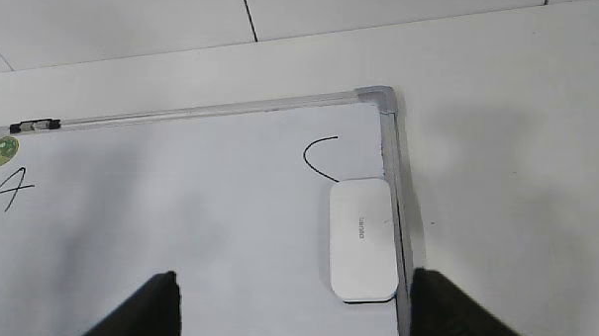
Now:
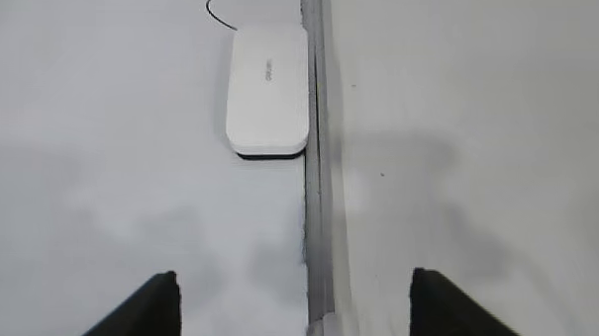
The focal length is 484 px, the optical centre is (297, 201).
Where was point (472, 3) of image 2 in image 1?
[537, 133]
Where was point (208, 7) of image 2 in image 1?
[305, 158]
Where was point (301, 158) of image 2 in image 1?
[393, 301]
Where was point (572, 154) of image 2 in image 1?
out of view
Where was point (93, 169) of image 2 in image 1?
[230, 314]
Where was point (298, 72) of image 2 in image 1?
[385, 228]
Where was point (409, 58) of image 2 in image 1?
[481, 194]
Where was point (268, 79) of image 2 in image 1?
[361, 237]
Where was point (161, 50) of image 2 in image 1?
[272, 202]
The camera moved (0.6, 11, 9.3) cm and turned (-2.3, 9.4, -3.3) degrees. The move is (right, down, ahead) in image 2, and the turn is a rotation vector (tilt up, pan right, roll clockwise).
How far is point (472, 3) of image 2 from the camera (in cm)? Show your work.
Match in image 1: (537, 133)
Lens distortion: small
Without the rotation = (537, 133) rotated by (2.3, -9.4, 3.3) degrees = (450, 129)
Shift in y = 129 - 3 = 126 px
Pixels from centre = 129 - 201 = -72 px
Depth = (focal length * move down - pixels from centre * move ahead) / shift = (484 * 11 - (-72) * 9.3) / 126 = (5324 - (-669.6)) / 126 = 5993.6 / 126 = 47.6 cm
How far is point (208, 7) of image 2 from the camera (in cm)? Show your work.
Match in image 1: (305, 158)
Lens distortion: small
Without the rotation = (305, 158) rotated by (2.3, -9.4, 3.3) degrees = (228, 136)
Shift in y = 136 - 7 = 129 px
Pixels from centre = 136 - 201 = -65 px
Depth = (focal length * move down - pixels from centre * move ahead) / shift = (484 * 11 - (-65) * 9.3) / 129 = (5324 - (-604.5)) / 129 = 5928.5 / 129 = 46.0 cm
